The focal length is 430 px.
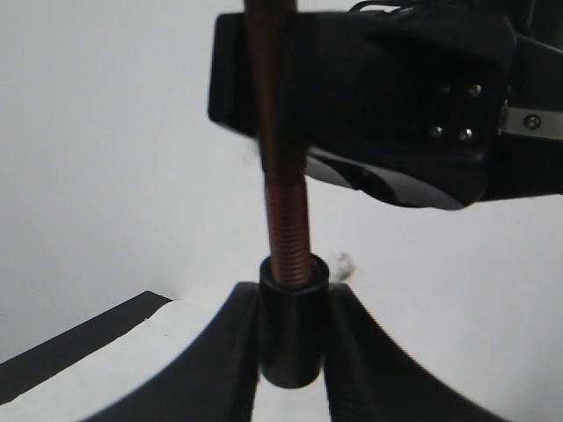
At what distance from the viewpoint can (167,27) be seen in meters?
0.691

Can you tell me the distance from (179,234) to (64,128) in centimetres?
29.7

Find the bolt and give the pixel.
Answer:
(287, 221)

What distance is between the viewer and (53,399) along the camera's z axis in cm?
54.6

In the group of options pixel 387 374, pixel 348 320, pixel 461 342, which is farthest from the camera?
pixel 461 342

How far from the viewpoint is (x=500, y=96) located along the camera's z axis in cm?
10.0

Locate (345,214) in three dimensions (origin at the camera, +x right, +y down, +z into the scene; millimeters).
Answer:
(95, 34, 655)

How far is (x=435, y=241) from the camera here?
61.7cm

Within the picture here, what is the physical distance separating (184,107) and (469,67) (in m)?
0.666

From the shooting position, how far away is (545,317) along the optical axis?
591 millimetres

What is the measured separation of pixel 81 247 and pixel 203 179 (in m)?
0.339

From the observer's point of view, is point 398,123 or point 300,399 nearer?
point 398,123

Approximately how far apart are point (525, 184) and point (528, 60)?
32mm

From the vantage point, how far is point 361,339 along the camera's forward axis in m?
0.086

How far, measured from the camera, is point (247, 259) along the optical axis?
754mm

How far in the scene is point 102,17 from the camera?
72.7 cm

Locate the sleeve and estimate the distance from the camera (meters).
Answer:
[292,352], 0.105 meters

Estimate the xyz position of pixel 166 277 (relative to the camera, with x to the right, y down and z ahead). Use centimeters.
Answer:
(-22.0, 16.3, 83.0)

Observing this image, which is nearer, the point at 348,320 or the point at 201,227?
the point at 348,320
